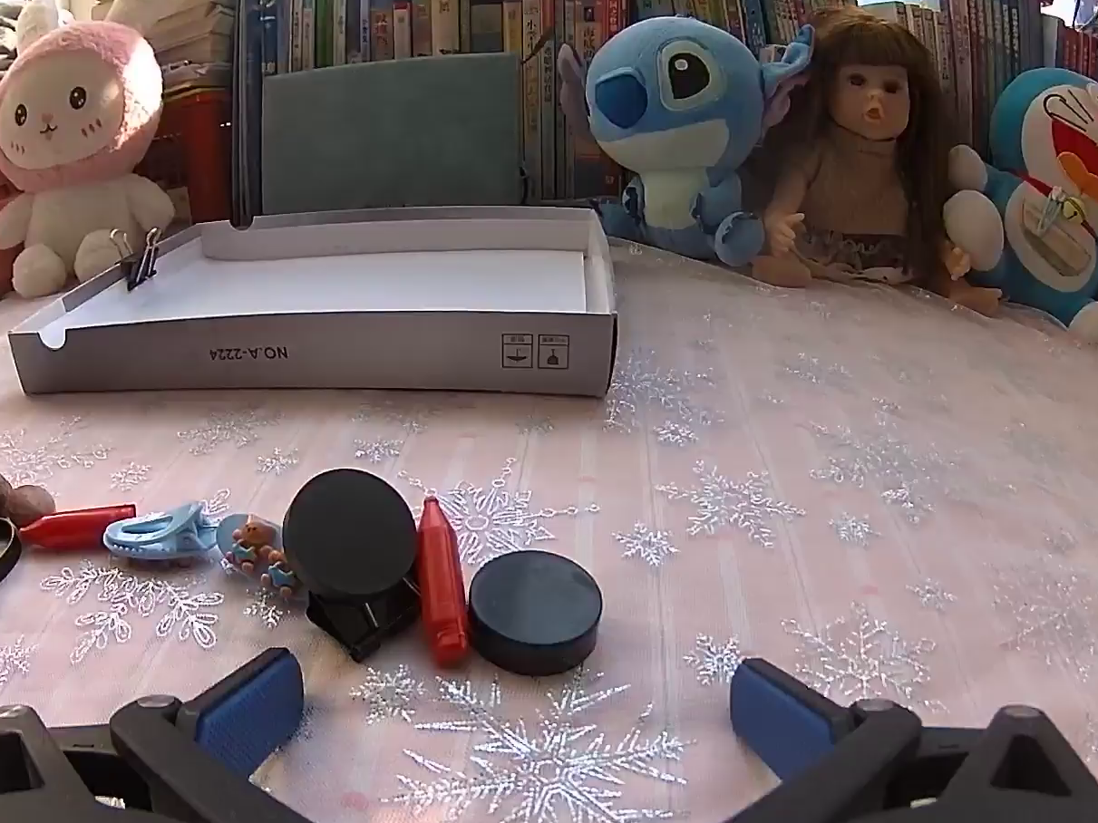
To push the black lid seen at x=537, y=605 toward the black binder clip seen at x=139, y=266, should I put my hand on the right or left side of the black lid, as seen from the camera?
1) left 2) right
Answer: 2
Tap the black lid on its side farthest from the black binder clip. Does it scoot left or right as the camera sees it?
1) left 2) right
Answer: 1
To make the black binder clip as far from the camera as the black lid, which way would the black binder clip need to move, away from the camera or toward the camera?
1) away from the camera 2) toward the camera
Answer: 2
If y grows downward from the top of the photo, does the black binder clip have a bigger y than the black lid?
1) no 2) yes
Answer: 1
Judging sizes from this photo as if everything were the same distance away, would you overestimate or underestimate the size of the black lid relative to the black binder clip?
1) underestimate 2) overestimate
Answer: 2
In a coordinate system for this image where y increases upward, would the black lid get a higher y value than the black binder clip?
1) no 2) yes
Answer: 1
